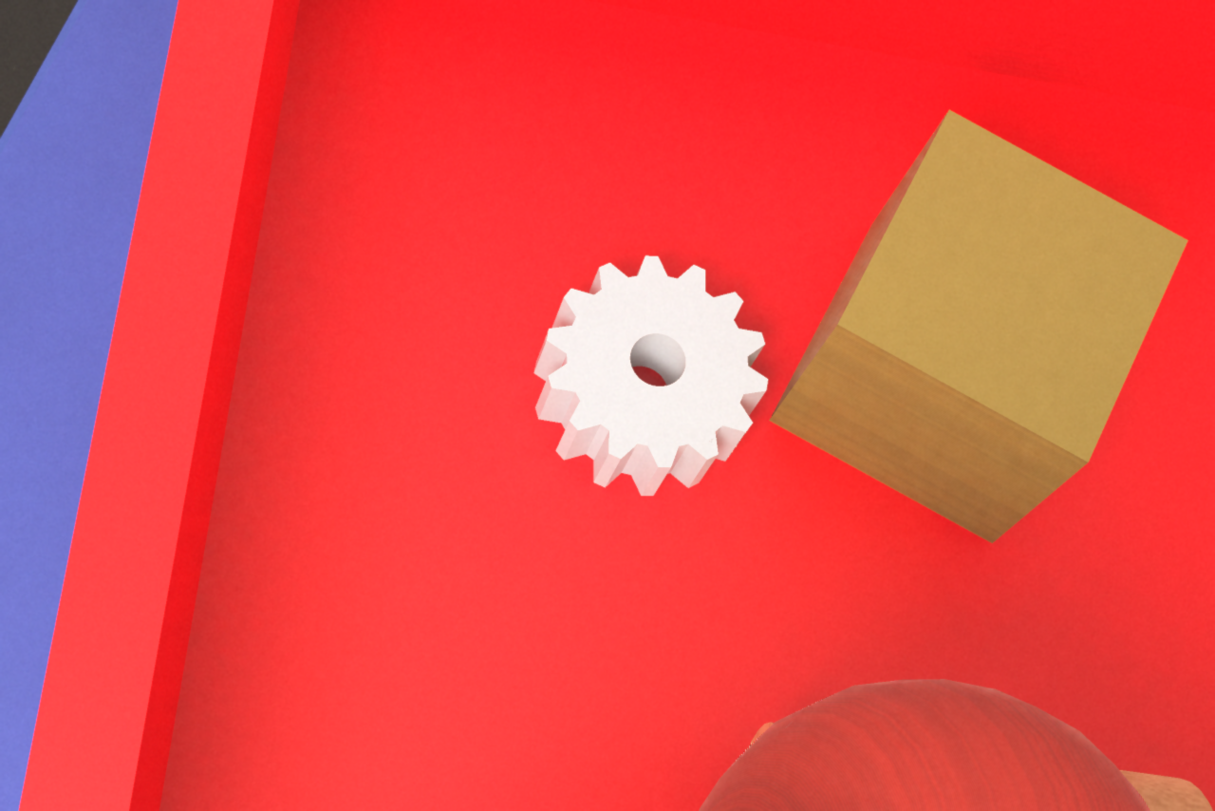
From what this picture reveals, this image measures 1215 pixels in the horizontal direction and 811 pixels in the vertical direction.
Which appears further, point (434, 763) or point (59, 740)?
point (434, 763)

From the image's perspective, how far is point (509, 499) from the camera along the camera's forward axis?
360 millimetres

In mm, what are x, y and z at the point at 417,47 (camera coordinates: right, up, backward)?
(-34, 65, -387)

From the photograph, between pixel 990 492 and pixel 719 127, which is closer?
pixel 990 492

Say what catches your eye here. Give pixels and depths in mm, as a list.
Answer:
- block [981, 330]: 337 mm

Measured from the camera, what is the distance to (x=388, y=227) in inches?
14.72

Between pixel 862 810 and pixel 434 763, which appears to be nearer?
pixel 862 810

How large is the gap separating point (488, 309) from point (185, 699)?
0.085 m

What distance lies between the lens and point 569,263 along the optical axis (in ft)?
1.238

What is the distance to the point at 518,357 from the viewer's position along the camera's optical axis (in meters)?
0.370

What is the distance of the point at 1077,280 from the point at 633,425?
75 mm

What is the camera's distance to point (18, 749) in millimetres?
336

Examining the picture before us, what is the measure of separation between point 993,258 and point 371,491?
108mm

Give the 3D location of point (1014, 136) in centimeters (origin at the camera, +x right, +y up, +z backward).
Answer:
(7.6, 5.0, -40.2)

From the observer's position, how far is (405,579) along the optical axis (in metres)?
0.353

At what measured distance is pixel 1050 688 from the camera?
1.198 feet

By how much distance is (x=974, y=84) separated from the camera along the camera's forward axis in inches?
15.93

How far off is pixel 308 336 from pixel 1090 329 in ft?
0.425
